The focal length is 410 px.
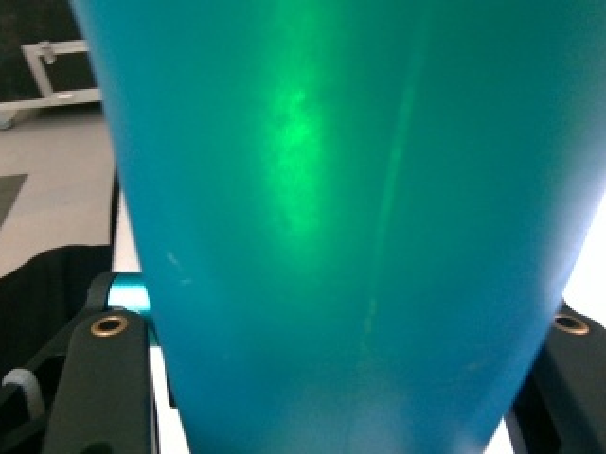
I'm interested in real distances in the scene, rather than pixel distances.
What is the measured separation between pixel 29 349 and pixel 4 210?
121.6cm

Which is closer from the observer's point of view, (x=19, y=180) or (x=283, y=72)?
(x=283, y=72)

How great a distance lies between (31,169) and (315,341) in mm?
1677

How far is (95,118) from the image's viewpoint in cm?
170.0

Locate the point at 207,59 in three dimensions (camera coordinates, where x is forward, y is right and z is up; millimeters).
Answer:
(35, -8, 15)

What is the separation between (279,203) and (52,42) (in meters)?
1.880

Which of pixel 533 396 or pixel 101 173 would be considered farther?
pixel 101 173

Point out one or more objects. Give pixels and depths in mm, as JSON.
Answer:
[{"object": "bottle", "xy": [341, 207], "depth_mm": 41}]

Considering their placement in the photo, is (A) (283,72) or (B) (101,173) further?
(B) (101,173)

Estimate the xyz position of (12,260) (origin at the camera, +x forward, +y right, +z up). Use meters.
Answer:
(1.047, -0.788, -0.090)

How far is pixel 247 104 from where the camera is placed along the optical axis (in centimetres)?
3.7

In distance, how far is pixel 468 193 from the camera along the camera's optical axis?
4.1cm

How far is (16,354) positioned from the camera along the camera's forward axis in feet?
0.858

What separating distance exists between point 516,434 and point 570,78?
0.061 meters

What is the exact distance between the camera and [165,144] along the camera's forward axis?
41mm

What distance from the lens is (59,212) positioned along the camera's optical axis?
3.953ft

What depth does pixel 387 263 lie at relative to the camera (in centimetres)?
4.4

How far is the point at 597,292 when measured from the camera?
10.33 inches
